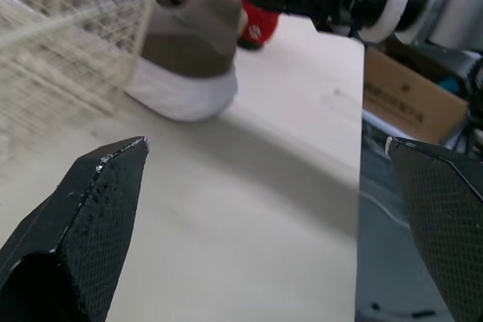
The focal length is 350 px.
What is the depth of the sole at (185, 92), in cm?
28.8
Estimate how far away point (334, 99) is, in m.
0.429
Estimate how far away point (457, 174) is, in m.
0.071
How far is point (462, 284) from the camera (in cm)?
6.6
